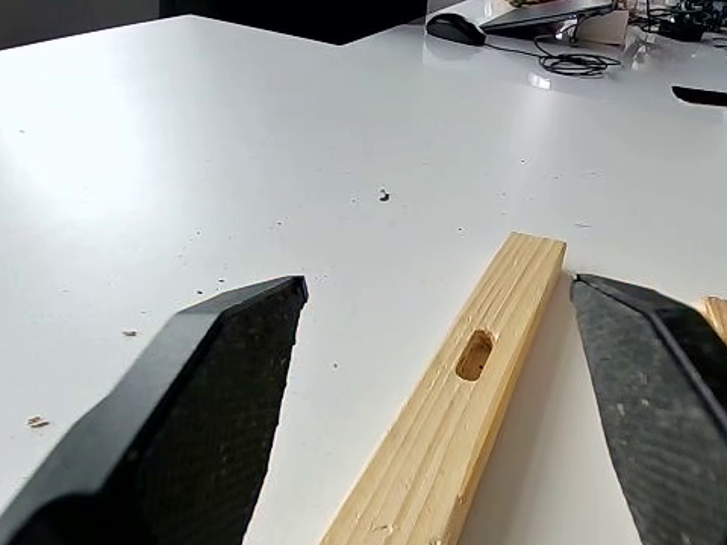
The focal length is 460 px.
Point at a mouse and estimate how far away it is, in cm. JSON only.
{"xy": [449, 26], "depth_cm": 77.8}
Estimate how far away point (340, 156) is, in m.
0.372
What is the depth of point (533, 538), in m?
0.154
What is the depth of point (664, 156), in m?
0.448
